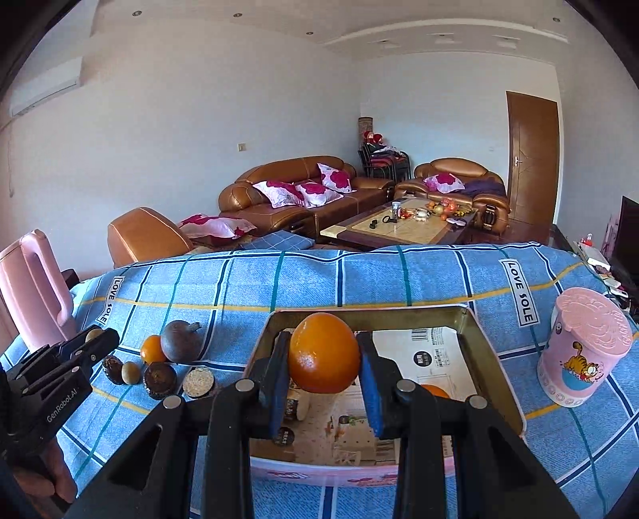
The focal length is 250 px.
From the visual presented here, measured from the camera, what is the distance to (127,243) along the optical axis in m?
0.855

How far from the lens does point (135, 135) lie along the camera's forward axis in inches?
55.75

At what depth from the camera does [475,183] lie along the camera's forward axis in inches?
102.52

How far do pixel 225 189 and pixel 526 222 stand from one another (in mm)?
4288

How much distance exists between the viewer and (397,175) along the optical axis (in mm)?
3382

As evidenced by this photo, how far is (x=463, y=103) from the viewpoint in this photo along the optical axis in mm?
2618

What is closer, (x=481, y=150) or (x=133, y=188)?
(x=133, y=188)

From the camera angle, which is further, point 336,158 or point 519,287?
point 336,158

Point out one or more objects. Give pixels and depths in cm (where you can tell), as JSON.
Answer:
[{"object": "large orange", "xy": [324, 353], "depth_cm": 9.5}, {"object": "brown fruit", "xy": [181, 341], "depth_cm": 22.0}, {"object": "pink lidded cup", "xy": [585, 347]}]

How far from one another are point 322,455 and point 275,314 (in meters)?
0.138

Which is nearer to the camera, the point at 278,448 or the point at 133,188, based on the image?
the point at 278,448

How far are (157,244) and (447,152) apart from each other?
3947mm

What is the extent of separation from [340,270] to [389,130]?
4214 mm

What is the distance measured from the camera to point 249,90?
6.945 ft

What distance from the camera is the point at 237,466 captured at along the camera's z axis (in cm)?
4.3

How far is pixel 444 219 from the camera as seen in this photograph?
61.12 inches

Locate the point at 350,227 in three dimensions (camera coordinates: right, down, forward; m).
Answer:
(0.180, -0.298, 1.524)

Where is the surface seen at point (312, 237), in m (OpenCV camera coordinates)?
(-0.083, -0.319, 2.069)
